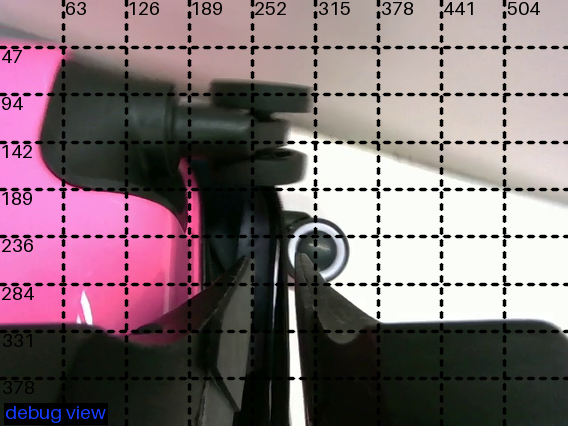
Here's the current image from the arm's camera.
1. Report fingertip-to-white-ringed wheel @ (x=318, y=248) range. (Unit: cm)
Approximately 12.7 centimetres.
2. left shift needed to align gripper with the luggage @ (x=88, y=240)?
Yes.
